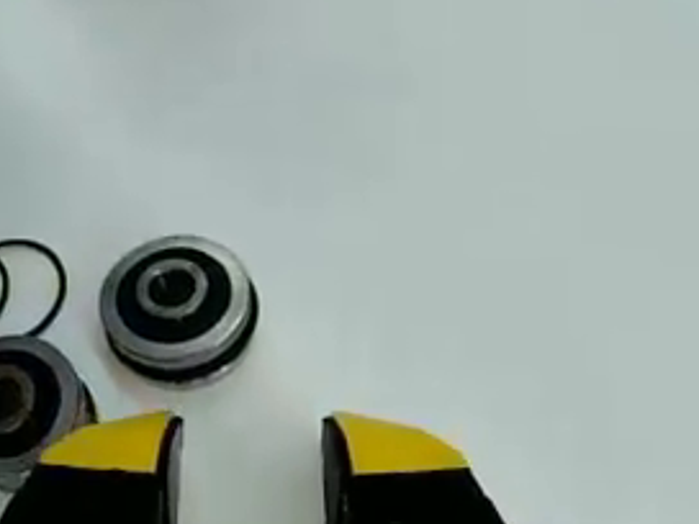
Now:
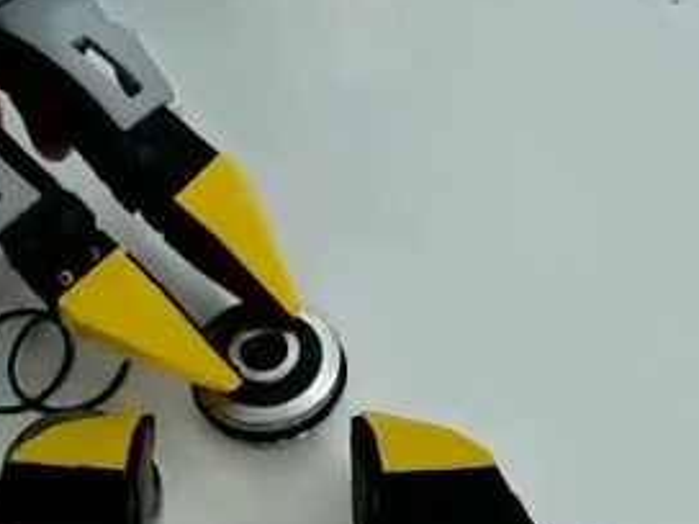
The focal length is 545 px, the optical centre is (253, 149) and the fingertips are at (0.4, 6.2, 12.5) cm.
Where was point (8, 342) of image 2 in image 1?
out of view
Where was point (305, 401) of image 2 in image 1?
[210, 338]
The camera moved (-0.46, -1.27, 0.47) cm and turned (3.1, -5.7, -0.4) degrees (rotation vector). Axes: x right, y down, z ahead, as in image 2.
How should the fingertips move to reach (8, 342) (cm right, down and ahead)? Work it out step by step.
Match in image 1: out of view, so can't triangulate
Estimated depth ≈ 17.1 cm
Right of the camera ≈ -8.6 cm
Down from the camera ≈ 6.8 cm
From the fingertips = (right, down, depth) − fingertips = (-8.6, 6.8, 17.1) − (0.4, 6.2, 12.5) = (-9.0, 0.6, 4.6) cm
Is that point where the fingertips would close? no
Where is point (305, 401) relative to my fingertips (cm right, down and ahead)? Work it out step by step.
Match in image 1: (210, 338)
Lens distortion: too large to triangulate
Estimated depth ≈ 12.9 cm
Right of the camera ≈ 1.3 cm
Down from the camera ≈ 6.4 cm
From the fingertips = (right, down, depth) − fingertips = (1.3, 6.4, 12.9) − (0.4, 6.2, 12.5) = (0.9, 0.2, 0.4) cm
Is that point where the fingertips would close? yes
